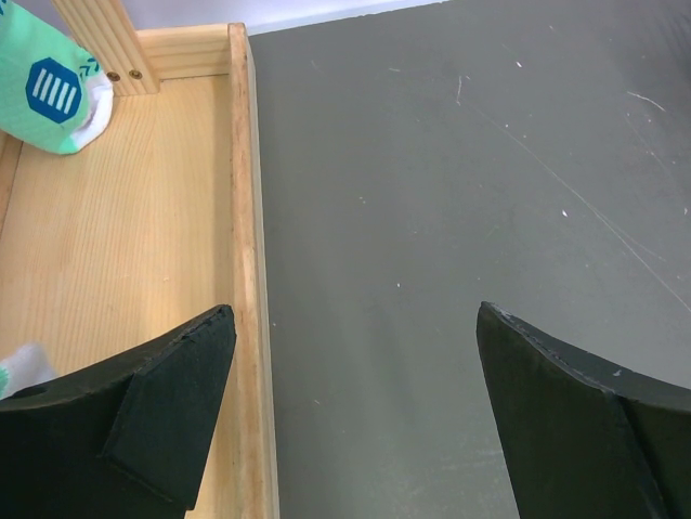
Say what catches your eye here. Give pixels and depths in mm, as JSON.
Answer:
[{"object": "wooden tray", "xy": [129, 271], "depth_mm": 351}]

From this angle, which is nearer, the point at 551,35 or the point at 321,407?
the point at 321,407

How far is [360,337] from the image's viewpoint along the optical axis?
13.00 inches

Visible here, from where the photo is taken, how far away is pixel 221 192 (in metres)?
0.38

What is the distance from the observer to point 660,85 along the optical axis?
0.44 m

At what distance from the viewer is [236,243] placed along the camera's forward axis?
30.9 cm

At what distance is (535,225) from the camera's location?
37.2 centimetres

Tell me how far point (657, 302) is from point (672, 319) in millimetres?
16

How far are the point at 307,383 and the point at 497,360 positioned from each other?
213 mm

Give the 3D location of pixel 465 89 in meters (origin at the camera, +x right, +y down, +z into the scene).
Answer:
(0.125, -0.178, 0.439)

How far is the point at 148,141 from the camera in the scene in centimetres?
40.5

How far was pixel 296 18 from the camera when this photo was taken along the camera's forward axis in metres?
0.49

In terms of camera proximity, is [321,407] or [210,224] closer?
[321,407]

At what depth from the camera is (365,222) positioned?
1.224 ft

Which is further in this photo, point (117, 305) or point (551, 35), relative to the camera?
point (551, 35)

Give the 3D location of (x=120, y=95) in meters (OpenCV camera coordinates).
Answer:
(-0.225, -0.164, 0.423)

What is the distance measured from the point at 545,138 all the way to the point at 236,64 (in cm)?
30.3

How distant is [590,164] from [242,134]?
0.33 meters
